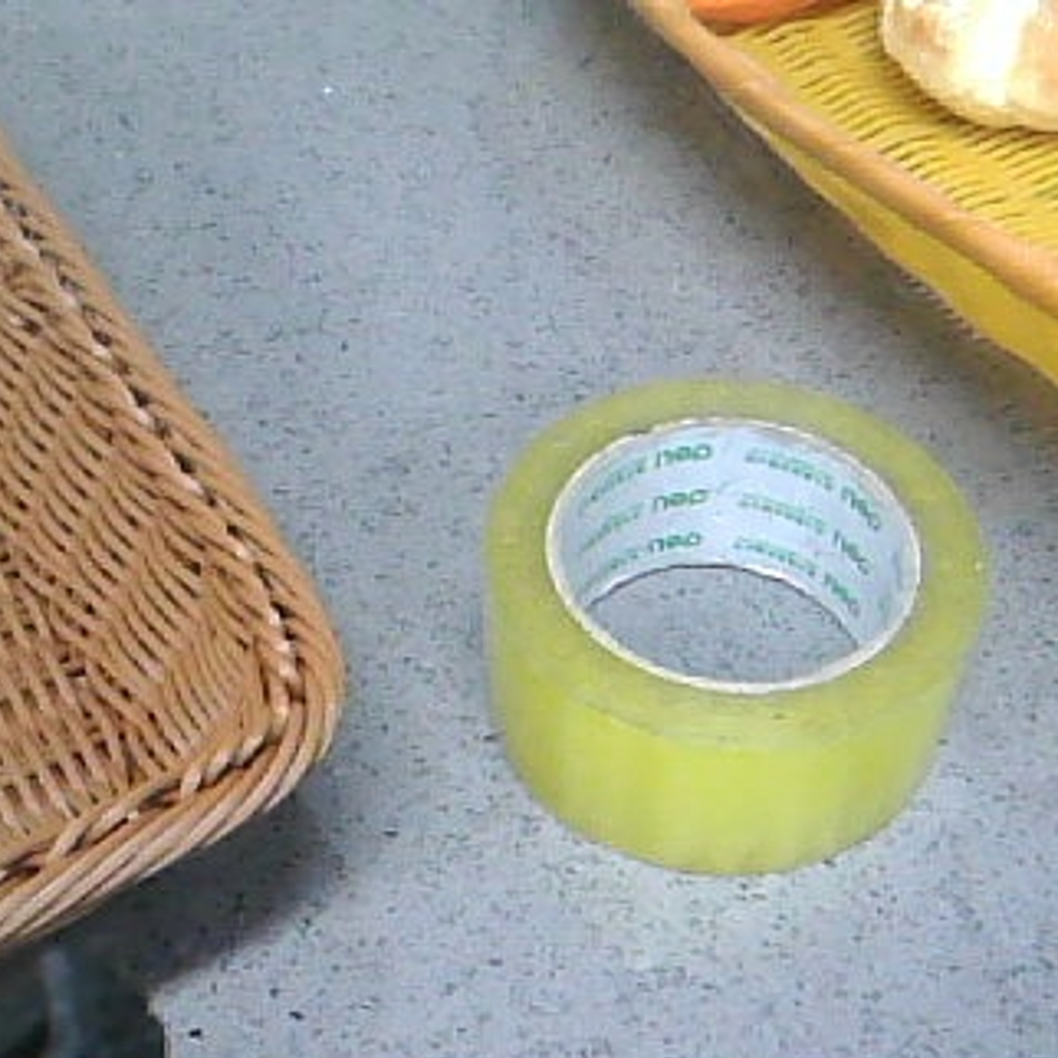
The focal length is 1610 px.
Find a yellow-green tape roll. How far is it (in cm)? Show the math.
Position in the image: (698, 773)
Endpoints: (487, 627), (977, 627)
Span in the image = 977 − 487 = 490 px
Physical span ≈ 10.3 cm
Depth = focal length × physical span / span in the image = 1610 × 10.3 / 490 = 33.8 cm
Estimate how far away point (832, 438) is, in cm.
37.4
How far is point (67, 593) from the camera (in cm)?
36.4
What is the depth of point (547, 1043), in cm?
32.9
